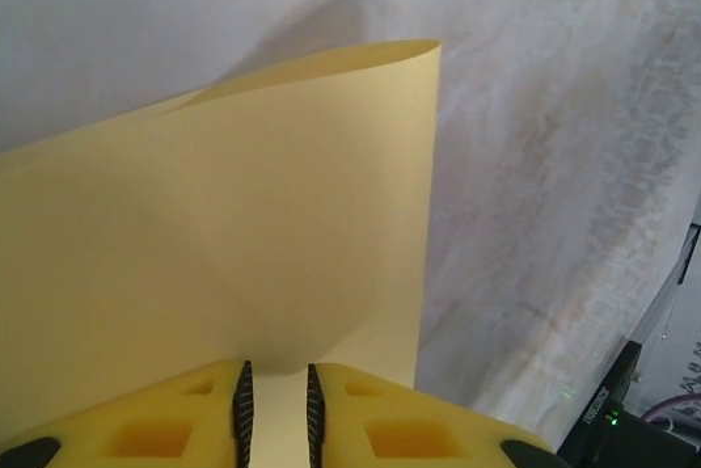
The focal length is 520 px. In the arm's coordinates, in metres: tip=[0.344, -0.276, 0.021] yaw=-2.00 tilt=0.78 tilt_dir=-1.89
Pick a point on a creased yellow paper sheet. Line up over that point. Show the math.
Creased yellow paper sheet: at (239, 219)
Where the gripper would land: (270, 380)
Offset right in the image ≈ -0.007 m
Offset up in the image ≈ 0.035 m
Image right, in the arm's axes = (cos(yaw), sin(yaw)) = (cos(-2.00), sin(-2.00)) = (-0.416, -0.909)
Image up, in the arm's axes = (-sin(yaw), cos(yaw)) = (0.909, -0.416)
Move = offset right × image right + offset up × image up = -0.007 × (-0.416, -0.909) + 0.035 × (0.909, -0.416) = (0.035, -0.008) m
Goal = tip + move = (0.344, -0.276) + (0.035, -0.008) = (0.379, -0.284) m
Distance to move = √(0.035² + (-0.008)²) = 0.036 m
Lined up already (within 0.02 m)? 0.036 ≥ 0.02, so no
